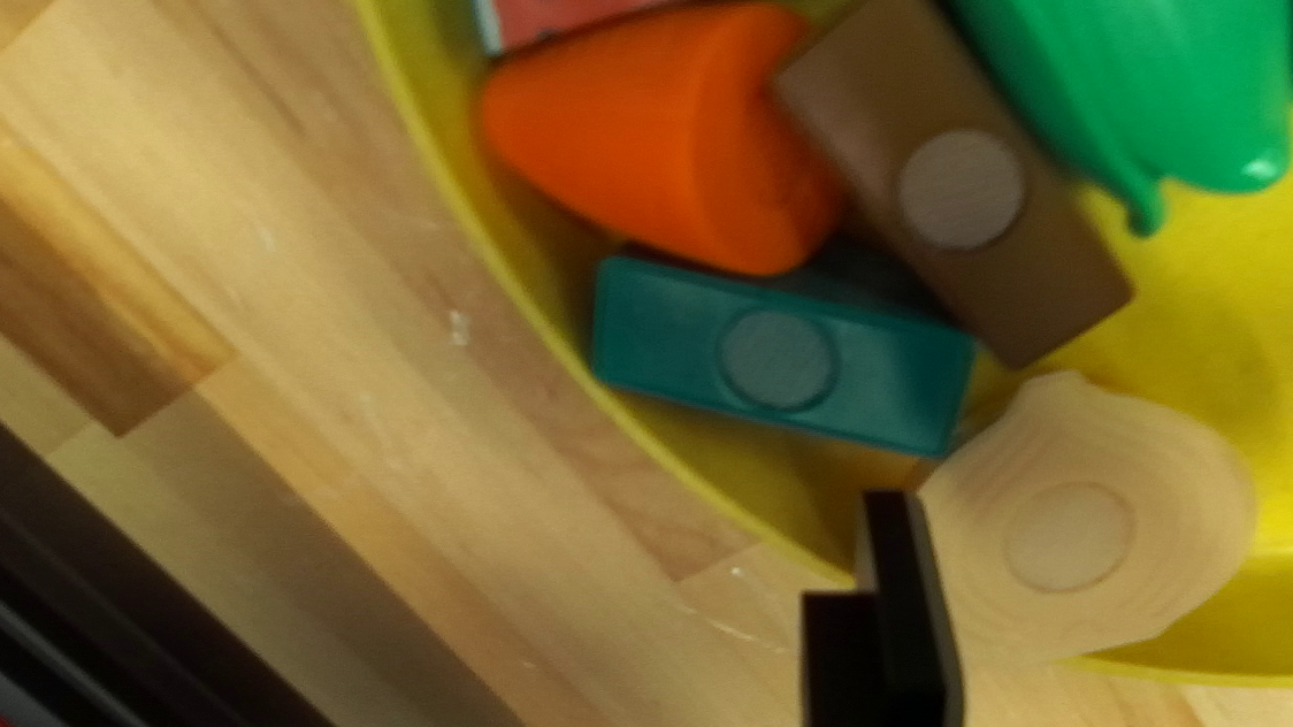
If the camera image is displayed rotated a half-turn, which side, right or left, would the teal block at (857, 375) be on relative to the green toy?
(A) right (B) left
A
If the photo is flipped horizontally, on which side of the teal block at (857, 375) would the green toy appear: right or left?
(A) left (B) right
A
Suppose the wrist-camera picture is spun 180 degrees. Of the teal block at (857, 375) or the green toy, which ends up closer to the image's bottom?
(A) the green toy (B) the teal block
A
